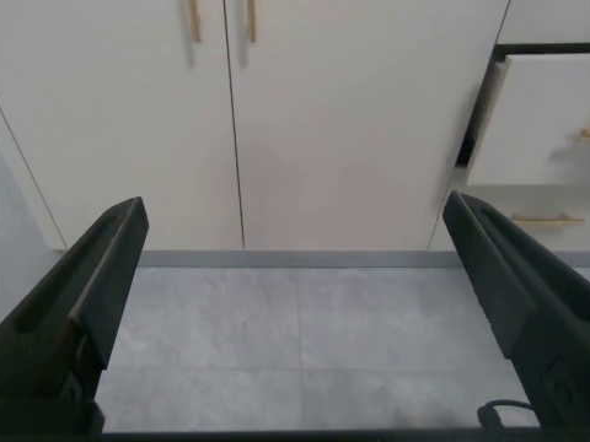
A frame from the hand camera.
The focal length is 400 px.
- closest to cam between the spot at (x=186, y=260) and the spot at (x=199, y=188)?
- The spot at (x=199, y=188)
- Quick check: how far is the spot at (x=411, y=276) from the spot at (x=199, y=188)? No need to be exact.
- Roughly 56 cm
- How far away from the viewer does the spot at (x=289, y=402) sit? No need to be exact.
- Roughly 76 cm
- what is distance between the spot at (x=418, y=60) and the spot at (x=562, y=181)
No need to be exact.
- Roughly 41 cm
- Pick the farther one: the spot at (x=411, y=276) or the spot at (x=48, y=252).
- The spot at (x=411, y=276)
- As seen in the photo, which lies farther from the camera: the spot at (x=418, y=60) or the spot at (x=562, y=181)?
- The spot at (x=562, y=181)
